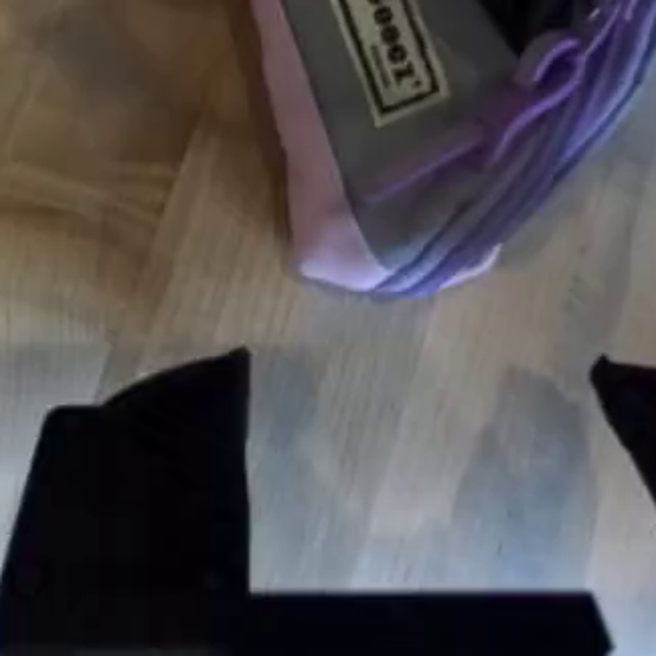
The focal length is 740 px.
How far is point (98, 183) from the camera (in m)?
0.218
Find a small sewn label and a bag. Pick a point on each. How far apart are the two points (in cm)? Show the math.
Small sewn label: pixel (385, 31), depth: about 18.6 cm
Bag: pixel (456, 71), depth: about 17.8 cm
Offset in the image plane: about 2.0 cm
Depth offset = 18.6 - 17.8 = 0.8 cm
Total distance = sqrt(offset in the image plane^2 + depth offset^2) = sqrt(2.0^2 + 0.8^2) = 2.2 cm
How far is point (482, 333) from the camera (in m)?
0.245
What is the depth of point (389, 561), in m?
0.228
